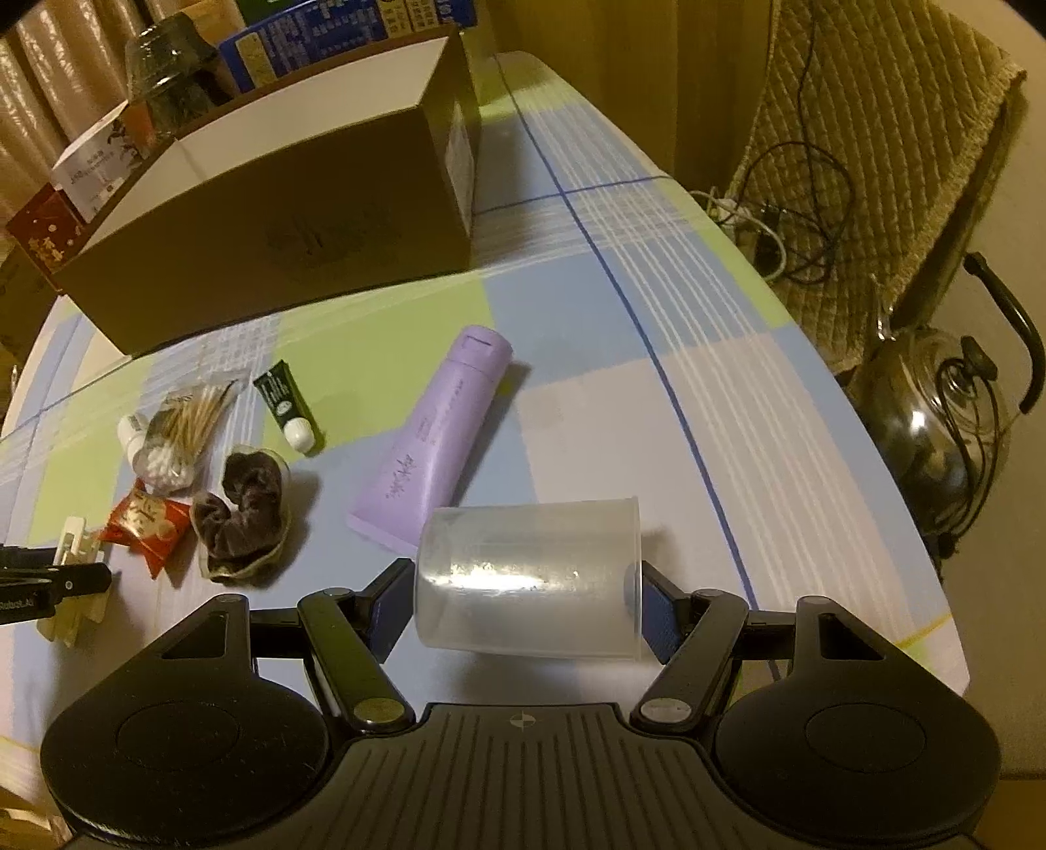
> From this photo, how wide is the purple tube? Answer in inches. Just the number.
1.3
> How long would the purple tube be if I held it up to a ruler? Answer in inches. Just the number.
4.3
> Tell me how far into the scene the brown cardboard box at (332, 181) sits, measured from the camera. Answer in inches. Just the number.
8.9
